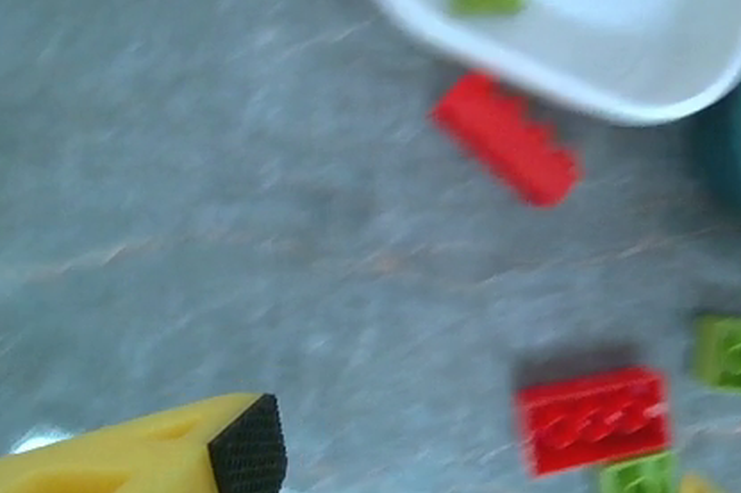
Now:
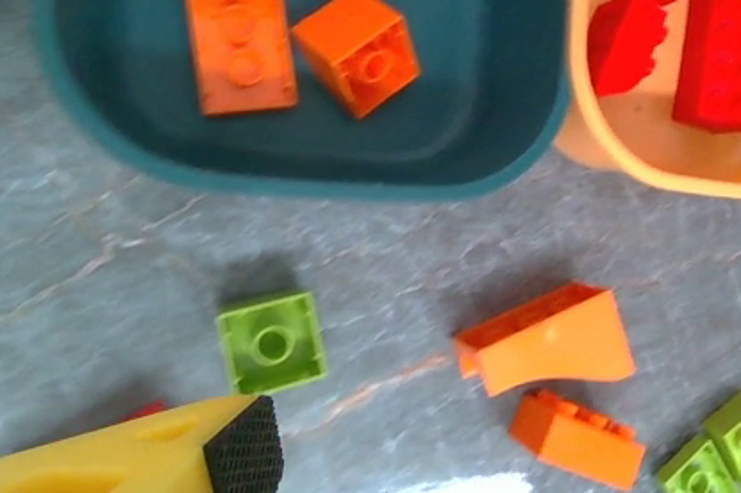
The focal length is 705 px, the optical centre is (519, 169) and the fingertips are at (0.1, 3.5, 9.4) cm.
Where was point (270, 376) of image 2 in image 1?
[727, 382]
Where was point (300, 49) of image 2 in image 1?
out of view
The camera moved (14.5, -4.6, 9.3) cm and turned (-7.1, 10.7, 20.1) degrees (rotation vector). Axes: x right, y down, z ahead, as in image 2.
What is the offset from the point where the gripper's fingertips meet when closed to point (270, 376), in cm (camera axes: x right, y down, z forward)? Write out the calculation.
Match in image 1: (727, 382)
Lens distortion: small
Corrected for the turn = (727, 382) rotated by (7.1, -10.7, -20.1) degrees = (630, 228)
Disparity in x = 630 − 270 = 360 px
Pixels from centre = 630 − 519 = 111 px
Depth = (focal length × move right − pixels from centre × move ahead) ÷ disparity = (705 × 14.5 − 111 × 9.3) ÷ 360 = (10222.5 − 1032.3) ÷ 360 = 9190.2 ÷ 360 = 25.5 cm
Right of the camera = (x − centre x) × depth ÷ focal length = (270 − 519) × 25.5 ÷ 705 = -9.0 cm
Down from the camera = (y − centre y) × depth ÷ focal length = (376 − 169) × 25.5 ÷ 705 = 7.5 cm
From the fingertips = (right, down, depth) − fingertips = (-9.0, 7.5, 25.5) − (0.1, 3.5, 9.4) = (-9.1, 4.0, 16.1) cm
If I closed now, would that point be between the fingertips? no
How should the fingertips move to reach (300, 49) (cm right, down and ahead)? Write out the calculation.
Match in image 1: out of view, so can't triangulate
Estimated depth ≈ 26.7 cm
Right of the camera = (x − centre x) × depth ÷ focal length = (300 − 519) × 26.7 ÷ 705 = -8.3 cm
Down from the camera = (y − centre y) × depth ÷ focal length = (49 − 169) × 26.7 ÷ 705 = -4.5 cm
From the fingertips = (right, down, depth) − fingertips = (-8.3, -4.5, 26.7) − (0.1, 3.5, 9.4) = (-8.4, -8.0, 17.3) cm
If I closed now, would that point be between the fingertips? no
